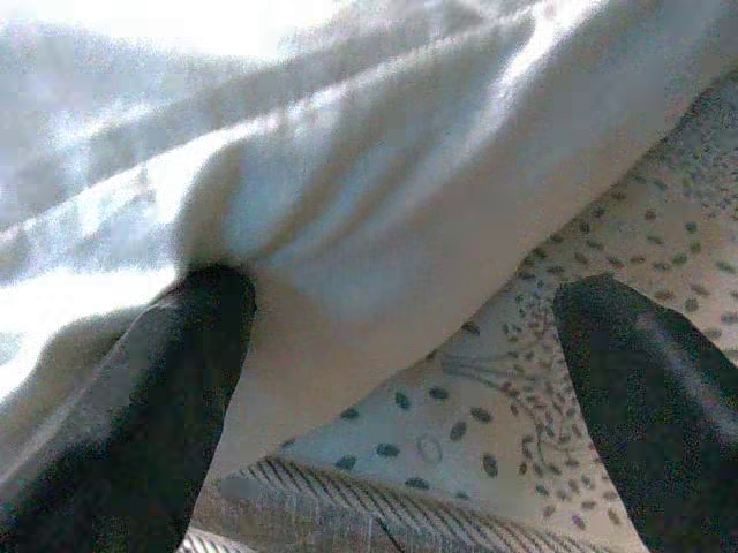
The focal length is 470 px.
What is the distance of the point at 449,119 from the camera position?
91 mm

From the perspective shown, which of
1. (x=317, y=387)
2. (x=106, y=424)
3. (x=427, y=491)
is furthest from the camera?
(x=427, y=491)

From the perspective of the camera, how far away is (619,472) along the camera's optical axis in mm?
78

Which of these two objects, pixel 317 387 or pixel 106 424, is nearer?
pixel 106 424

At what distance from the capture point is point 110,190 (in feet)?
0.251

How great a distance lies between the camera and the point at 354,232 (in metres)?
0.092

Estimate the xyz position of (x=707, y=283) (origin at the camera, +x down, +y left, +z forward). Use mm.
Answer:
(5, -152, 210)

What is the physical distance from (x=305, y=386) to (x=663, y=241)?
19.4cm

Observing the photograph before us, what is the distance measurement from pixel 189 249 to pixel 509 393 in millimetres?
151

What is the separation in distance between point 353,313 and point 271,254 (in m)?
0.028

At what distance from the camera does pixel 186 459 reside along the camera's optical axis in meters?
0.067

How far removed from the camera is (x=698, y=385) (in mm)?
62

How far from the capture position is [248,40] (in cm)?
7.8

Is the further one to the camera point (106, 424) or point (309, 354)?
point (309, 354)

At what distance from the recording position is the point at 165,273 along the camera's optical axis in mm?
78

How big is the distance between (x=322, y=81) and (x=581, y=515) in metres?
0.170

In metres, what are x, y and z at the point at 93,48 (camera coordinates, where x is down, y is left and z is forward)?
(-0.037, 0.045, 0.076)

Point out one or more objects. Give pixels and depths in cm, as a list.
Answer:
- pillow cloth (379, 195): 9.0 cm
